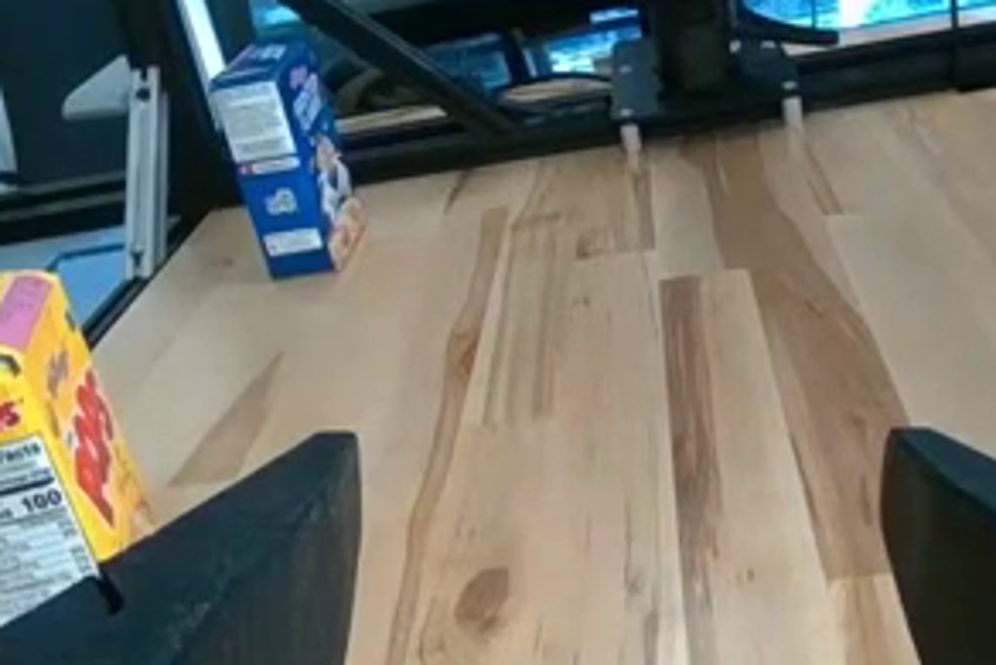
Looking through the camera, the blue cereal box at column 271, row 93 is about 598 mm away.
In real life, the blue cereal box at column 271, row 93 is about 134 mm long.
